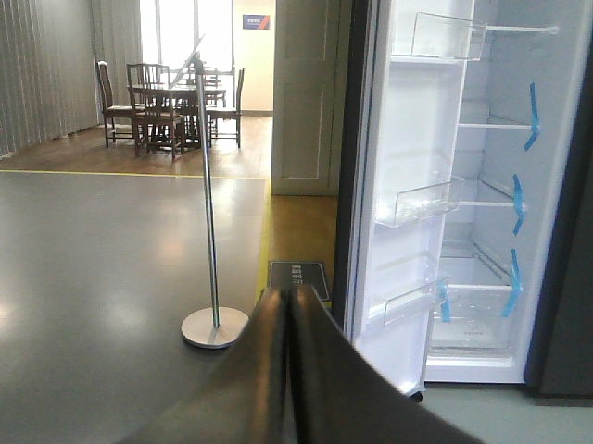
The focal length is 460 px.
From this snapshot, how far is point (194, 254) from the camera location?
8.634 feet

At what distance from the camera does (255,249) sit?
274.0 centimetres

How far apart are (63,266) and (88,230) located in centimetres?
57.3

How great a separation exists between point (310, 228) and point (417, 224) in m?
1.925

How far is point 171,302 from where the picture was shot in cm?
208.1

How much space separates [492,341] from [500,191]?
20.59 inches

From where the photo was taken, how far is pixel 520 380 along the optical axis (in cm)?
154.2

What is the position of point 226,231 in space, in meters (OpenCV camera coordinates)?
(-0.386, 0.192, 3.027)

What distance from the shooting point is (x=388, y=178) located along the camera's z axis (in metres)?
1.104

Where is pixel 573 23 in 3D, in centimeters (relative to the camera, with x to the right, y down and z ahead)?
(79.2, -49.4, 127.1)

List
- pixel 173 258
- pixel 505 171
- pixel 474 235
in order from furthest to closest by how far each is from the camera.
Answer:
pixel 173 258 → pixel 474 235 → pixel 505 171

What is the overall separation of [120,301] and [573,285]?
175.9 cm

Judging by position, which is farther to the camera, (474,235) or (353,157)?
(474,235)

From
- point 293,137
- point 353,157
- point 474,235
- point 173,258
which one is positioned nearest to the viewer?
point 353,157

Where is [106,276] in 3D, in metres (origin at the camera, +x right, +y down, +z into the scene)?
(-0.906, 0.373, 2.345)

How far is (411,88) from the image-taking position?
3.533ft

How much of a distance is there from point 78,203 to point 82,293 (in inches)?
61.47

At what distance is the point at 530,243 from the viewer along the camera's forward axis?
4.830ft

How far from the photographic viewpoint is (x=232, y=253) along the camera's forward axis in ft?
8.697

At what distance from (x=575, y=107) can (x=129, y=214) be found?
2.826 metres

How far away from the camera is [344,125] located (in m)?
1.095

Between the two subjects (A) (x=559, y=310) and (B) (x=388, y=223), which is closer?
(B) (x=388, y=223)

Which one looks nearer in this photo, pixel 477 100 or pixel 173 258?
pixel 477 100
